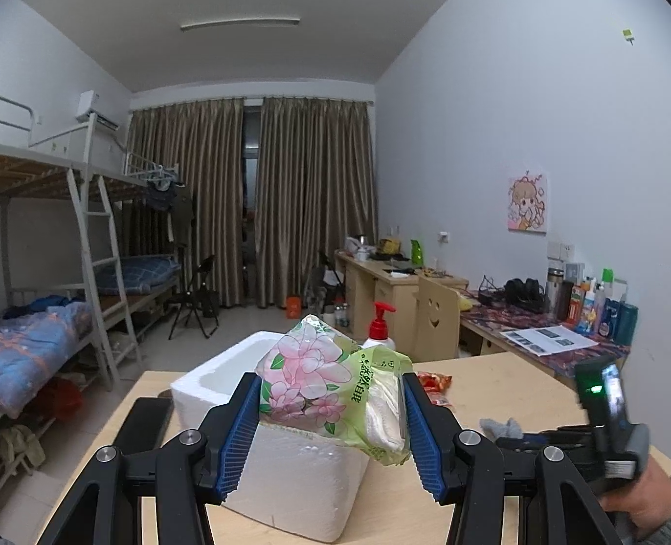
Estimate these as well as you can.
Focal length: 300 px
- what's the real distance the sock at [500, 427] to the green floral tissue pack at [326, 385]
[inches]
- 13.5 inches
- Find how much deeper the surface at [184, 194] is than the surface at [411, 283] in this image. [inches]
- Approximately 53.7 inches.
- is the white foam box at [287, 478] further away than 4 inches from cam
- yes
